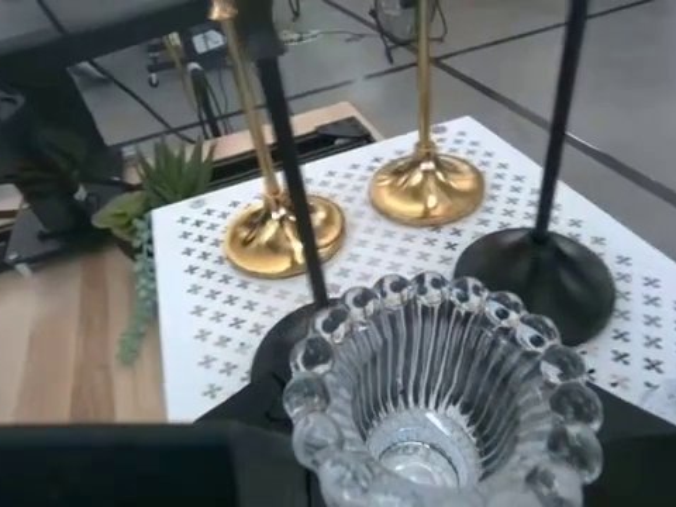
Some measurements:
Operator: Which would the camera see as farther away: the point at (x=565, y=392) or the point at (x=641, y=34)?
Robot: point at (x=641, y=34)
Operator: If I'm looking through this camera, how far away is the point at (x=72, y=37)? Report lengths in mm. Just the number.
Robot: 740
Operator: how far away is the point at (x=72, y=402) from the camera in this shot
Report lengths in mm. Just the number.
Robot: 381
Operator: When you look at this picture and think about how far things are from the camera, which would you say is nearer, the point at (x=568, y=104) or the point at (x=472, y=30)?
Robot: point at (x=568, y=104)
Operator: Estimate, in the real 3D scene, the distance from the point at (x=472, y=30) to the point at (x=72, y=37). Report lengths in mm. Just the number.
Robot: 2879
